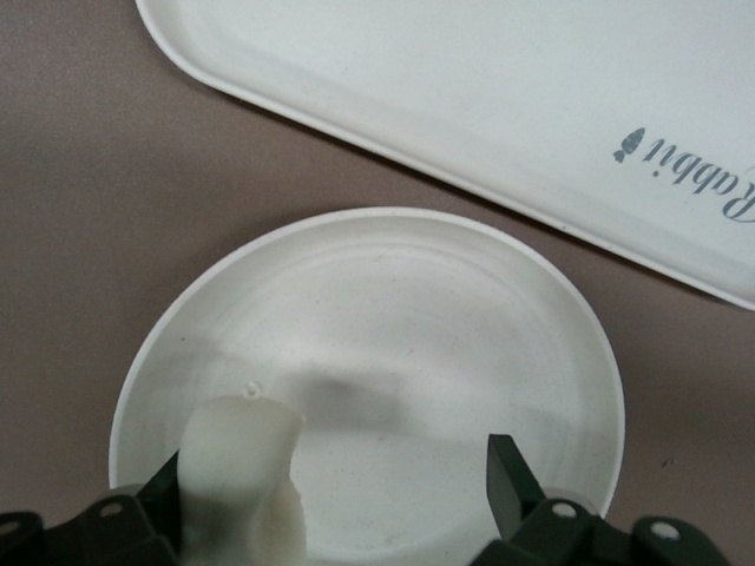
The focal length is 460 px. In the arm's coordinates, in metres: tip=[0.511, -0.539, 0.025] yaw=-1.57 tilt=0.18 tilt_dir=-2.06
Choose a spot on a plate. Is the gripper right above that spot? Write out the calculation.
Plate: pixel (415, 330)
Where the gripper would land: (346, 427)
Offset right in the picture ~ 0.030 m
Offset up in the picture ~ 0.040 m
Picture right, in the arm's axes = (cos(yaw), sin(yaw)) = (cos(-1.57), sin(-1.57)) = (0.001, -1.000)
Picture up, in the arm's axes = (-sin(yaw), cos(yaw)) = (1.000, 0.001)
Move = offset right * picture right + offset up * picture up = 0.030 * (0.001, -1.000) + 0.040 * (1.000, 0.001) = (0.040, -0.030) m
Target = tip + move = (0.511, -0.539) + (0.040, -0.030) = (0.551, -0.569) m
Length of the move = sqrt(0.040**2 + (-0.030)**2) = 0.050 m
Lined up (within 0.02 m)? 0.050 >= 0.02, so no
